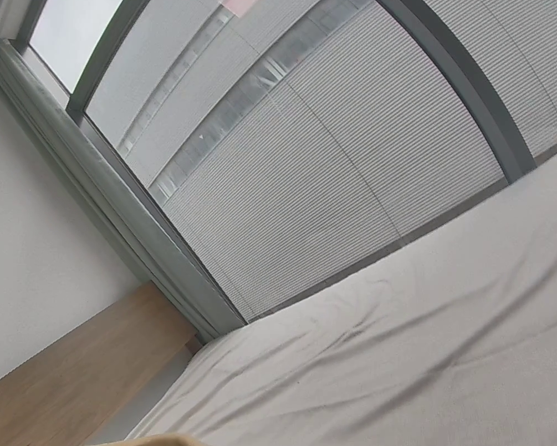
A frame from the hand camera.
pixel (225,77) depth (from camera): 1.23 m.
pixel (177,278) z-depth: 1.34 m.
more distant: pixel (458,424) or pixel (269,293): Pixel (269,293).
distance between pixel (437,194) and pixel (225,77): 0.96 m.
nearest to cam (pixel (341,376)|pixel (79,242)): Pixel (341,376).
pixel (341,376) distance from pixel (458,424): 0.27 m.
measured distance pixel (177,278) to pixel (269,293): 0.46 m.
pixel (437,194) camera distance: 1.08 m.
